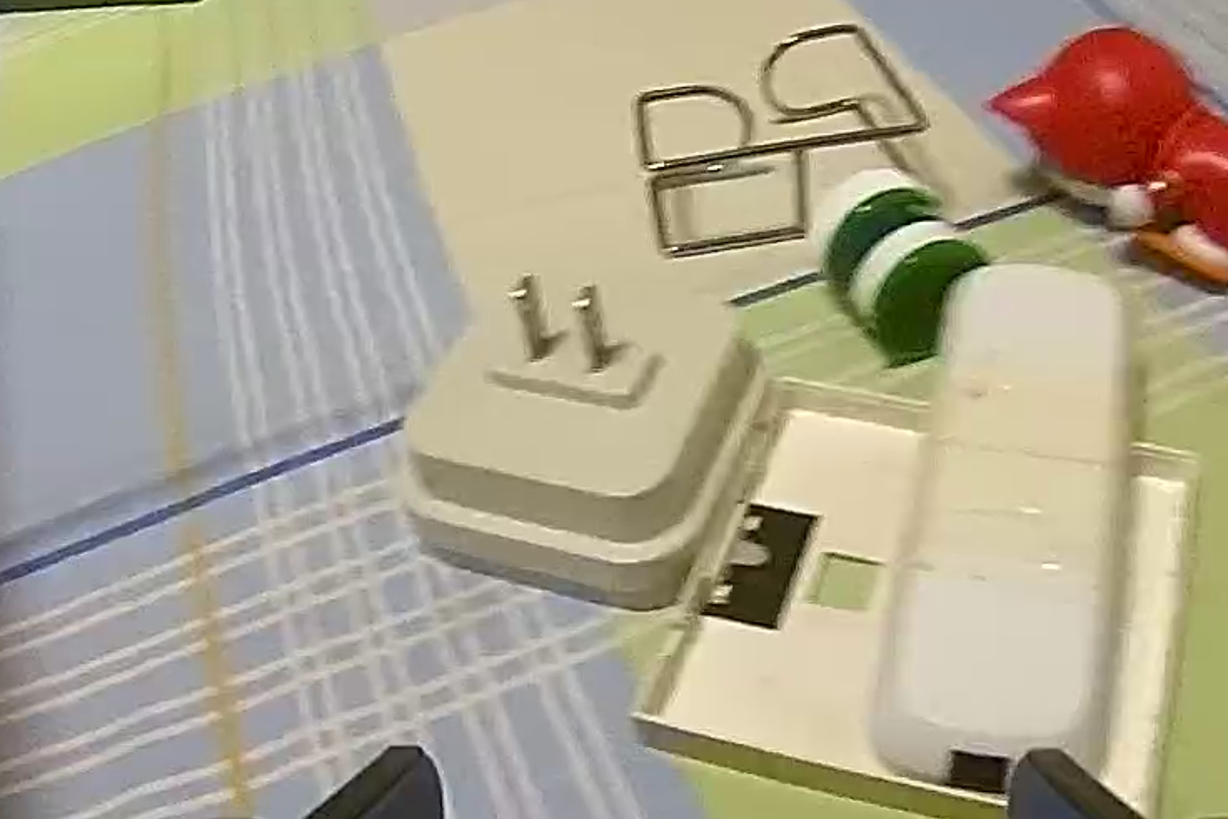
(1) Suppose a fan blew on the green-and-white spool from the side that faces the centre of the picture. Which way would it get pushed, left or right? Return JSON.
Solution: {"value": "right"}
(2) In a horizontally flipped print of this photo, which half, left or right, should you tell a friend to check for the green-and-white spool? Return JSON.
Solution: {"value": "left"}
